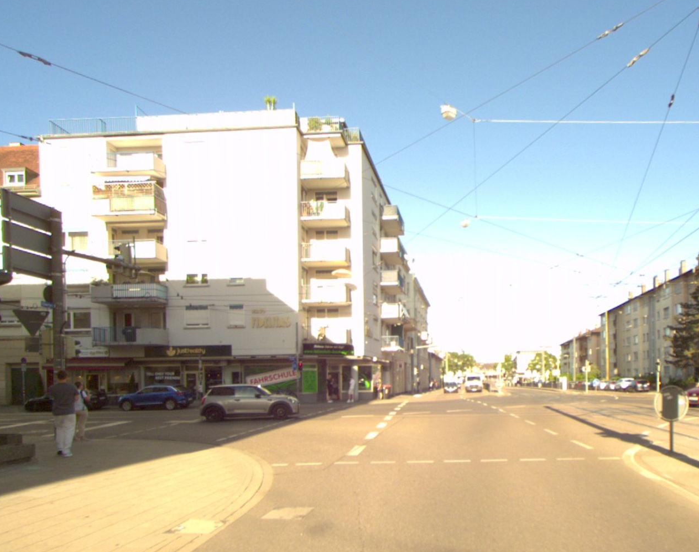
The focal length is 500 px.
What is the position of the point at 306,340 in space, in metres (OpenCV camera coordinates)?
(-2.80, 4.44, 34.75)

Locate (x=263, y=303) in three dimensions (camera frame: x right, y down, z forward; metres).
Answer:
(-5.43, 1.95, 34.55)

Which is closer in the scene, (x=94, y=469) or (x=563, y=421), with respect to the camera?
(x=94, y=469)

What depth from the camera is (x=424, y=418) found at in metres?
19.3

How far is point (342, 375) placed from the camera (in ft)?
125

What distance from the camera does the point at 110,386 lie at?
1548 inches

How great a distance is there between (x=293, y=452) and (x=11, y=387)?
3364 cm

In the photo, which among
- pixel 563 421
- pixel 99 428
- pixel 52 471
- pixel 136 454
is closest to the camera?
pixel 52 471

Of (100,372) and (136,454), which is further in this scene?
(100,372)

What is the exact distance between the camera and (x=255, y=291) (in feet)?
114

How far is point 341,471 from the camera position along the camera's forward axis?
8.82 meters

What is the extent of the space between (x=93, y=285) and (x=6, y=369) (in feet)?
27.4

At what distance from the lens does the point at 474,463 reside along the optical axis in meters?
8.97

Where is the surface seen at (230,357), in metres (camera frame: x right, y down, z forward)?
(-7.70, 5.47, 34.39)

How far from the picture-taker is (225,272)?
35.5 meters

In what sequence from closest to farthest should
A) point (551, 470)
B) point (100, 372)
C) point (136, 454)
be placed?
point (551, 470) → point (136, 454) → point (100, 372)

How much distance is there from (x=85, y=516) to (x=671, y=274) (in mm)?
87272

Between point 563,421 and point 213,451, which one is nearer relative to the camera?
point 213,451

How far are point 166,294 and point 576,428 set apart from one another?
28.5m

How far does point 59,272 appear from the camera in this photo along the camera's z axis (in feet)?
52.5

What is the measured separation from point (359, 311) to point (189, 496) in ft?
94.6

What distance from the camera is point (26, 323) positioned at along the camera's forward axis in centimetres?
1546

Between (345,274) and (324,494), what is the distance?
2885 cm
